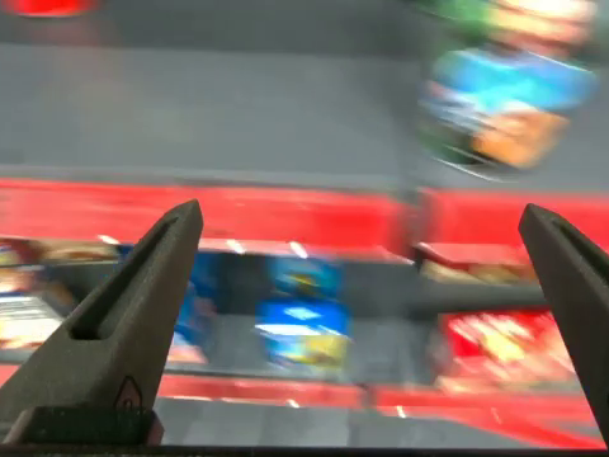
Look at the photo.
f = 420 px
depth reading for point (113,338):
78 mm
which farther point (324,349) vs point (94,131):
point (324,349)
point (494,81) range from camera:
195 mm
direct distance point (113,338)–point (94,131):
248 mm
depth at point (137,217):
262 mm
